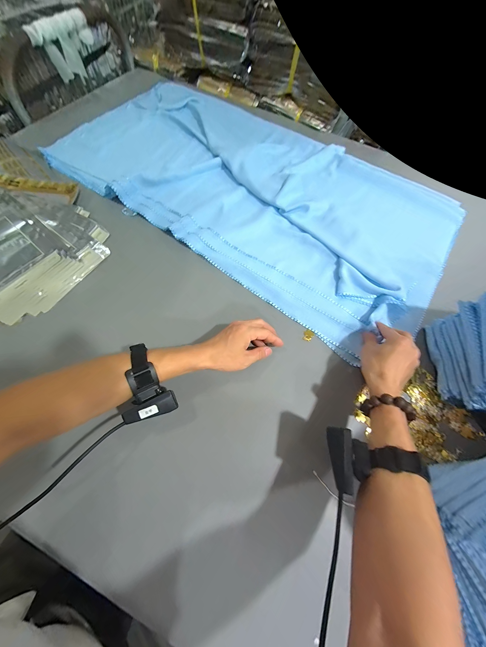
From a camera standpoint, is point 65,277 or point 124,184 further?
point 124,184

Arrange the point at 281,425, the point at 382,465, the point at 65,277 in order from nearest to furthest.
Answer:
the point at 382,465 < the point at 281,425 < the point at 65,277

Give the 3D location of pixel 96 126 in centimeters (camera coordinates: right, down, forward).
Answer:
(-43.3, -58.5, 62.5)

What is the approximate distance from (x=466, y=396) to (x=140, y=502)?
53.4cm

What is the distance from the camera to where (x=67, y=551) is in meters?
0.281

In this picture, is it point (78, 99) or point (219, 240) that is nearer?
point (219, 240)

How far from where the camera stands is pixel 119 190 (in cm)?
50.3

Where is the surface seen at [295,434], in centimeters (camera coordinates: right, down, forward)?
(8.8, 18.5, 35.5)

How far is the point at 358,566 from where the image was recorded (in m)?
0.213

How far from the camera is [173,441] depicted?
34.5cm

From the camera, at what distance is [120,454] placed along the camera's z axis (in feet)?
1.071

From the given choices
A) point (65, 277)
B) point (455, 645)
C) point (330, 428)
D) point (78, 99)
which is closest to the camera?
point (455, 645)

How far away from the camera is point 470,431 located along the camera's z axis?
37.1 centimetres

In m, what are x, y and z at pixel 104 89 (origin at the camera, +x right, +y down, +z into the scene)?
(-0.470, -0.799, 0.718)

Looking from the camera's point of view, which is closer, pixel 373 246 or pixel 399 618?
pixel 399 618

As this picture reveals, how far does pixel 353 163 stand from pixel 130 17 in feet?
4.444

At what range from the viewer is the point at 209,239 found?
487mm

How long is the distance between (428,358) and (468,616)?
0.335 meters

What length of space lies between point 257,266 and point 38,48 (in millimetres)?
898

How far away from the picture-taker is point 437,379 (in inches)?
15.43

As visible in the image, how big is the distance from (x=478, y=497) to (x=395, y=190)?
27.56 inches

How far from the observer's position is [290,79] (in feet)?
2.197

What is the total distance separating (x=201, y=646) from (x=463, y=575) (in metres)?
0.319
